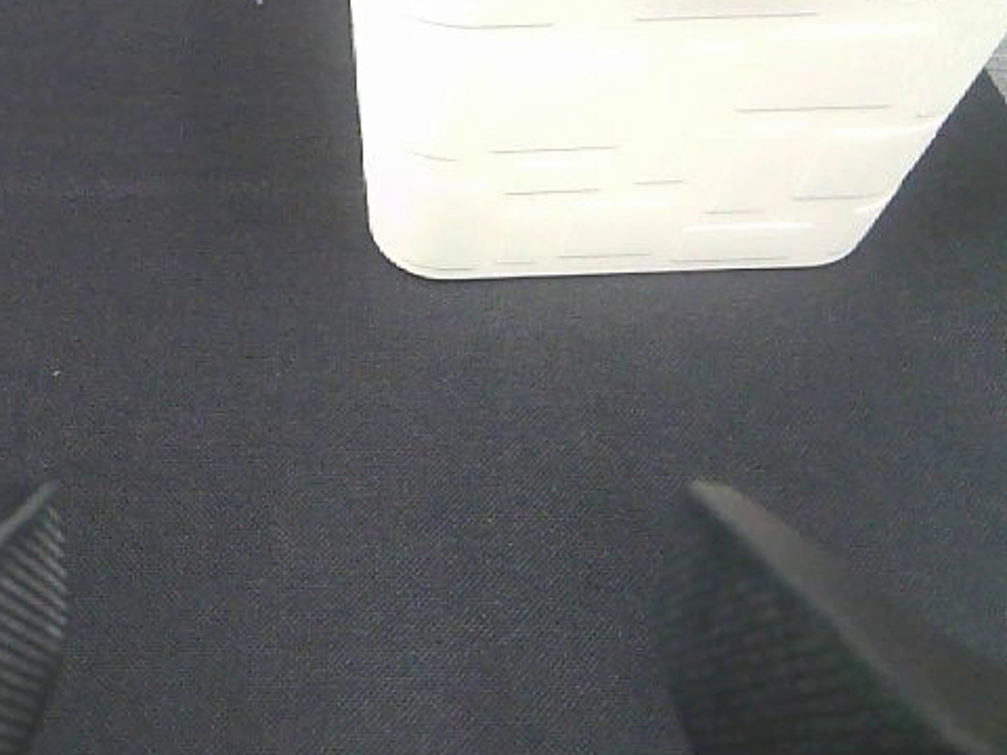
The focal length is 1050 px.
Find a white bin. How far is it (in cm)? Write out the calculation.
Position in the image: (659, 45)
Edge pixels: (355, 49), (993, 49)
Apparent size = 993 - 355 = 638 px
Real size: about 19.6 cm
Distance = focal length * real size / apparent size = 1050 * 19.6 / 638 = 32.3 cm
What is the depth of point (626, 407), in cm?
38.9
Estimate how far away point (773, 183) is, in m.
0.378
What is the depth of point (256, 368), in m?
0.400
